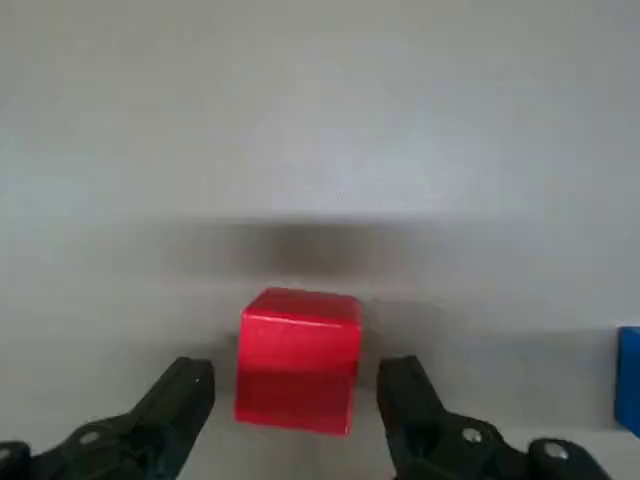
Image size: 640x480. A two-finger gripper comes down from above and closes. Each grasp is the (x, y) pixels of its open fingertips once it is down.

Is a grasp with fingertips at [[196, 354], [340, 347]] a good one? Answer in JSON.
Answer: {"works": false, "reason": "finger_hits_object"}

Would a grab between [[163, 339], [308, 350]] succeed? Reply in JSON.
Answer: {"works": false, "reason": "finger_hits_object"}

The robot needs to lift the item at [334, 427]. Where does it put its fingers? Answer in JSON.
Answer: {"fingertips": [[230, 338], [377, 356]]}

